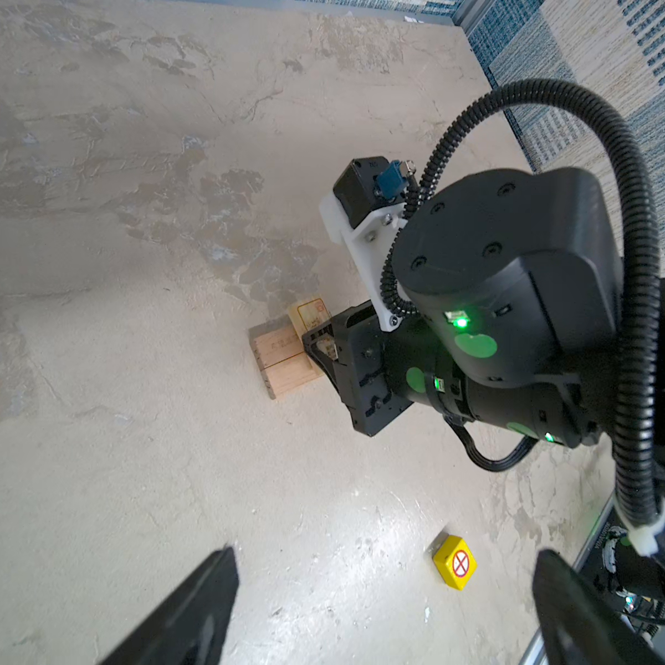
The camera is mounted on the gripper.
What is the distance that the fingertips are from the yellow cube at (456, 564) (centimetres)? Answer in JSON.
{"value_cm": 30.3}
